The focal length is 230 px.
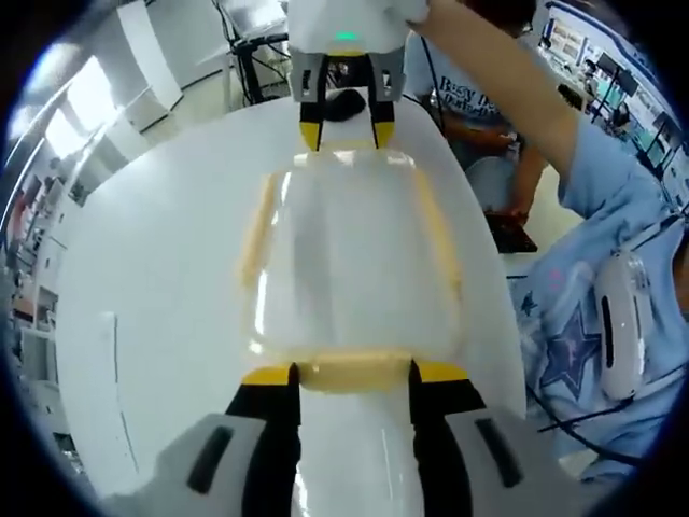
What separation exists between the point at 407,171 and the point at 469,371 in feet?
0.78

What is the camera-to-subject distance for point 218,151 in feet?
1.06

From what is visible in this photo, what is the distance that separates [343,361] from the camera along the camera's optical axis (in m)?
0.11

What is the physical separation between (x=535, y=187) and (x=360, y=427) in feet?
2.51

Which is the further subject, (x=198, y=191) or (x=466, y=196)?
(x=198, y=191)

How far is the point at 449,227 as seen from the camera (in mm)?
236

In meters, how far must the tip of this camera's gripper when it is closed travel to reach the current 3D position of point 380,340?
0.07

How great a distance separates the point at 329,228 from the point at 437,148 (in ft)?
0.69

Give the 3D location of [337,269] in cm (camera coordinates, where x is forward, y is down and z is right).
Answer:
(20.8, 1.2, -1.2)

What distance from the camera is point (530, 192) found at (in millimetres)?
511

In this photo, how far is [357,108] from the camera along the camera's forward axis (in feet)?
1.08

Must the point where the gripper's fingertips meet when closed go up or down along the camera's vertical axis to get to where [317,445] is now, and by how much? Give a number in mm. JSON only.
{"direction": "down", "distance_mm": 124}

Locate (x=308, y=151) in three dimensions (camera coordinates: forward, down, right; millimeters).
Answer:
(297, -151, -60)

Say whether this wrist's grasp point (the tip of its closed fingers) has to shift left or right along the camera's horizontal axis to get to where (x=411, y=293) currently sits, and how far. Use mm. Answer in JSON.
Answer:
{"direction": "right", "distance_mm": 60}

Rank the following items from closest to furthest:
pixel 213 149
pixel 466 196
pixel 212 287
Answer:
pixel 212 287
pixel 466 196
pixel 213 149

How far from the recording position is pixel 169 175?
1.048 feet

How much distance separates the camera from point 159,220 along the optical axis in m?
0.27

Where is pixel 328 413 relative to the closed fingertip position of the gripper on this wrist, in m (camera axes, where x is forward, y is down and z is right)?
(0.045, 0.090, -0.017)

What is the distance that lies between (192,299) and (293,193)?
17.6cm

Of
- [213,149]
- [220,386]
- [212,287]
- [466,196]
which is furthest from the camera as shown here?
[213,149]

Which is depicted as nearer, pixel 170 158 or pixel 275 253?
pixel 275 253

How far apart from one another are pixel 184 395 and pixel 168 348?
0.06m

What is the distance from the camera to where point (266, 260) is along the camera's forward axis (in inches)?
8.67

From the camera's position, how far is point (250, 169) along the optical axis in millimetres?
292

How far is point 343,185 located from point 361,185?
0.75 inches

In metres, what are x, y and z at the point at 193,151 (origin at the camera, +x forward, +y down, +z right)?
(0.340, -0.213, -0.316)
